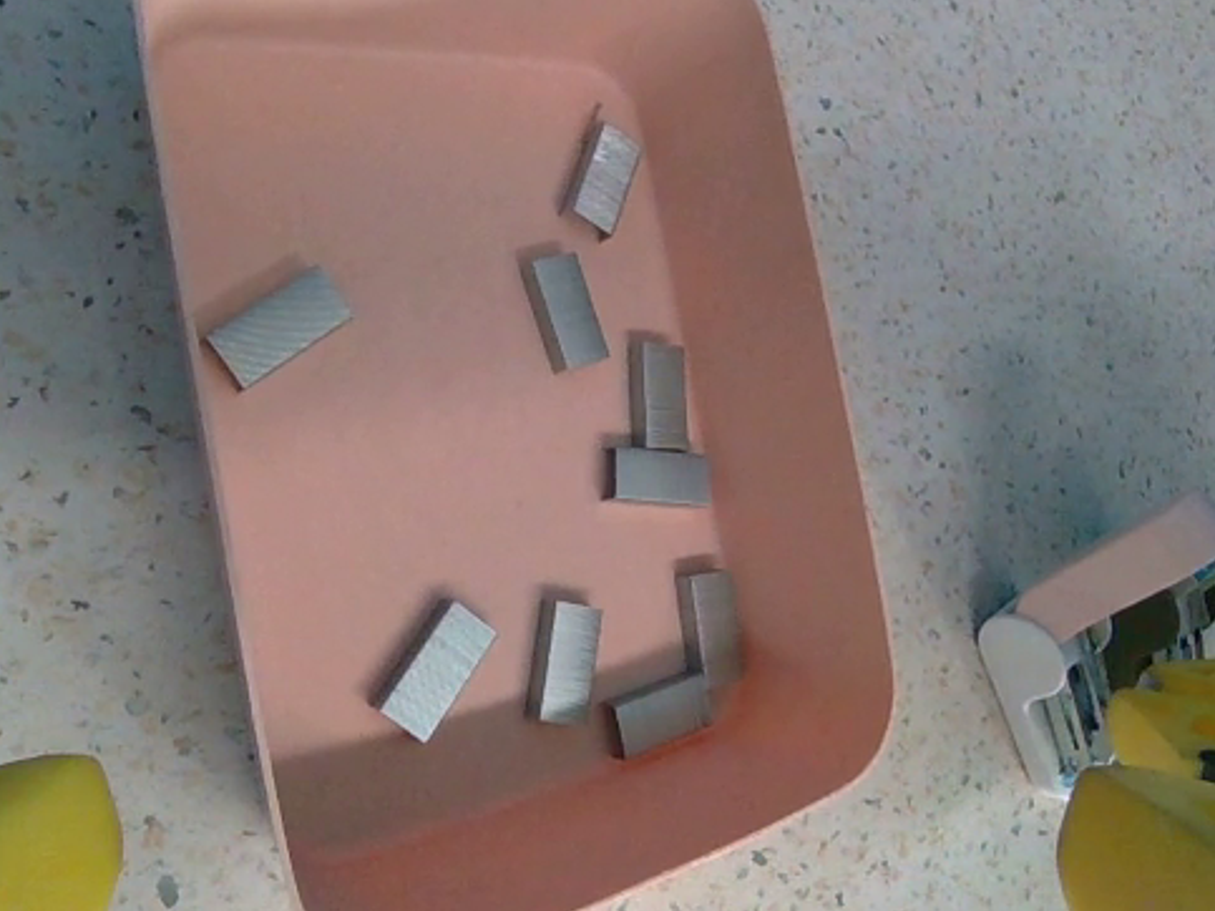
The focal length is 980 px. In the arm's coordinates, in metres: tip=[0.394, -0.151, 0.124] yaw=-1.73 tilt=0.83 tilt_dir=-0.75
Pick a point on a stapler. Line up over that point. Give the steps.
Stapler: at (1125, 595)
Where the gripper would land: (289, 725)
Error right in the picture ~ 0.200 m
Error up in the picture ~ 0.028 m
Picture right, in the arm's axes = (cos(yaw), sin(yaw)) = (cos(-1.73), sin(-1.73)) = (-0.159, -0.987)
Picture up, in the arm's axes = (-sin(yaw), cos(yaw)) = (0.987, -0.159)
Move = error right * picture right + error up * picture up = 0.200 * (-0.159, -0.987) + 0.028 * (0.987, -0.159) = (-0.004, -0.202) m
Target = tip + move = (0.394, -0.151) + (-0.004, -0.202) = (0.390, -0.353) m
Length of the move = sqrt((-0.004)**2 + (-0.202)**2) = 0.202 m
Lined up already (within 0.02 m)? 0.202 >= 0.02, so no
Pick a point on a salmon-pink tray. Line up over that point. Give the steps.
Salmon-pink tray: at (823, 358)
Where the gripper would land: (289, 725)
Error right in the picture ~ 0.098 m
Error up in the picture ~ 0.077 m
Picture right, in the arm's axes = (cos(yaw), sin(yaw)) = (cos(-1.73), sin(-1.73)) = (-0.159, -0.987)
Picture up, in the arm's axes = (-sin(yaw), cos(yaw)) = (0.987, -0.159)
Move = error right * picture right + error up * picture up = 0.098 * (-0.159, -0.987) + 0.077 * (0.987, -0.159) = (0.060, -0.109) m
Target = tip + move = (0.394, -0.151) + (0.060, -0.109) = (0.454, -0.260) m
Length of the move = sqrt(0.060**2 + (-0.109)**2) = 0.124 m
Lined up already (within 0.02 m)? 0.124 >= 0.02, so no
